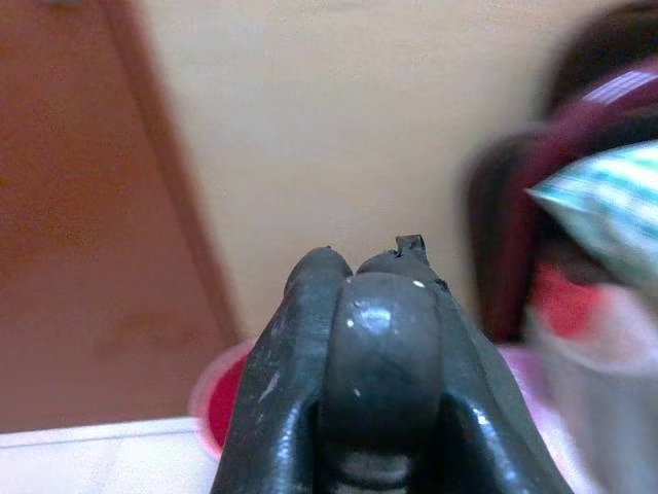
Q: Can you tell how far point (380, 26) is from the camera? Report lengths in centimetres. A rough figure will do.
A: 56
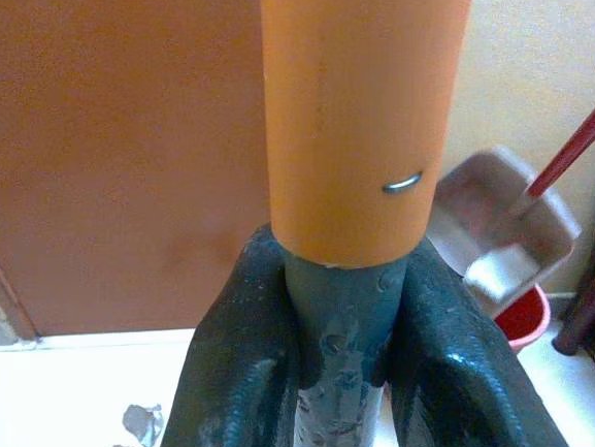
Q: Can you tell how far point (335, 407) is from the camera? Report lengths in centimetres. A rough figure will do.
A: 8
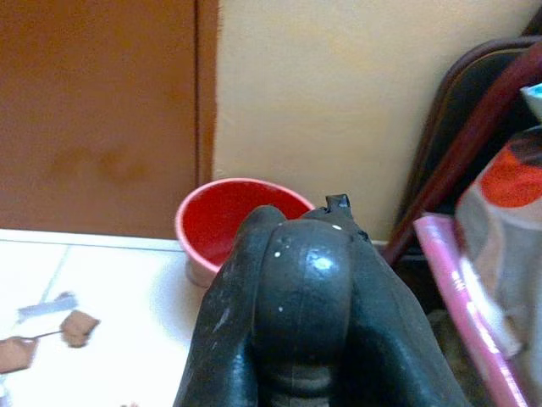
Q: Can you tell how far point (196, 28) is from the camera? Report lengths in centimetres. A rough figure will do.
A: 60
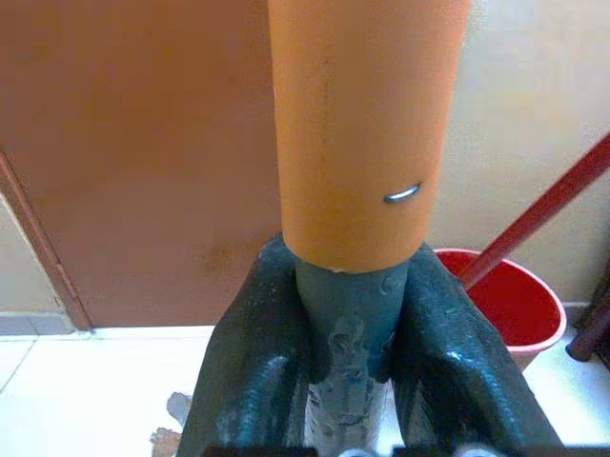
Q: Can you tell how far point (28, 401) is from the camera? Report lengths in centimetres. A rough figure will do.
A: 89
